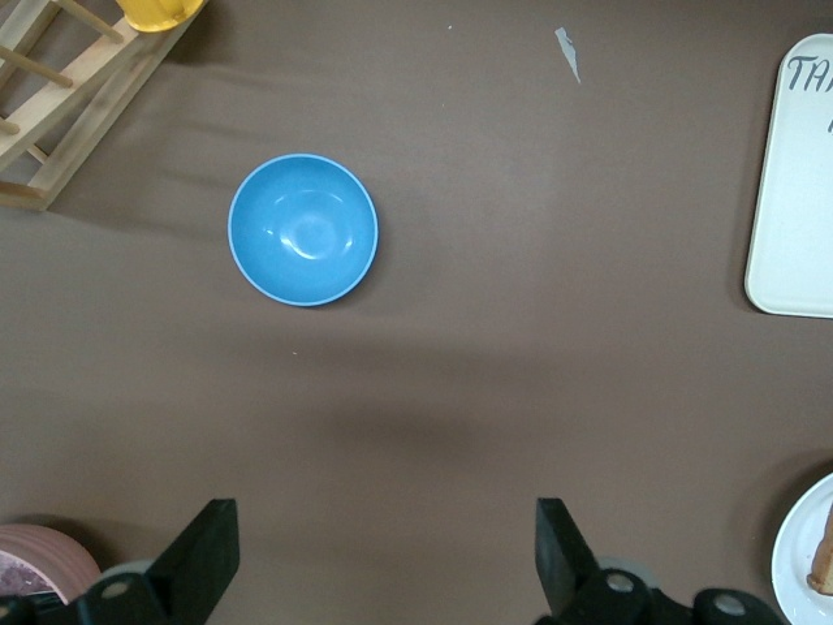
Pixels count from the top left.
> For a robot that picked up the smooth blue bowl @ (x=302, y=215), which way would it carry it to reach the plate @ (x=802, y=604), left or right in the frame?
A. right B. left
A.
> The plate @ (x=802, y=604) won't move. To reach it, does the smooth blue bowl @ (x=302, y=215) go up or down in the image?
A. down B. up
A.
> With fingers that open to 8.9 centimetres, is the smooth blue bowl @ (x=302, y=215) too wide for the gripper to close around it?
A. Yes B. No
A.
